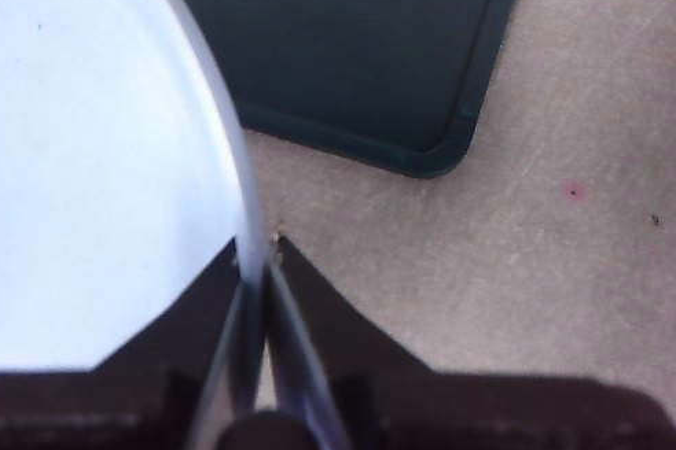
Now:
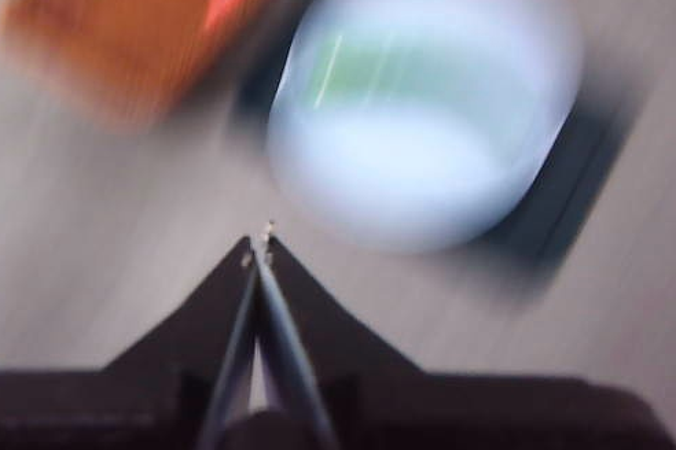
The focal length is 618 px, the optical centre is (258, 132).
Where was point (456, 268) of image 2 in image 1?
[344, 188]
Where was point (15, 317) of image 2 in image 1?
out of view
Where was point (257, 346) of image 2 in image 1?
on the gripper
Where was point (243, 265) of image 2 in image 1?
on the gripper
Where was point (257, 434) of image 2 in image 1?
on the gripper
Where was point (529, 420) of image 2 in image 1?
on the gripper
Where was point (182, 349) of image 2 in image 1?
on the gripper
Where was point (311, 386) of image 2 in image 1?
on the gripper
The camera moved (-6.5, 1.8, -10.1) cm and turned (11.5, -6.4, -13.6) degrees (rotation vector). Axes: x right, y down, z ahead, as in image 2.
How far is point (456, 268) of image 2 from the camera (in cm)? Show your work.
Match in image 1: (344, 188)
Lens distortion: small
Without the rotation = (344, 188) rotated by (-11.5, 6.4, 13.6) degrees = (389, 348)
Shift in y = 348 - 268 = 80 px
Pixels from centre = 348 - 132 = 216 px
Depth = (focal length * move down - pixels from centre * move ahead) / shift = (618 * 1.8 - 216 * (-10.1)) / 80 = (1112.4 - (-2181.6)) / 80 = 3294 / 80 = 41.2 cm
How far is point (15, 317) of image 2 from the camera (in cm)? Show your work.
Match in image 1: out of view, so can't triangulate
Estimated depth ~ 44.9 cm
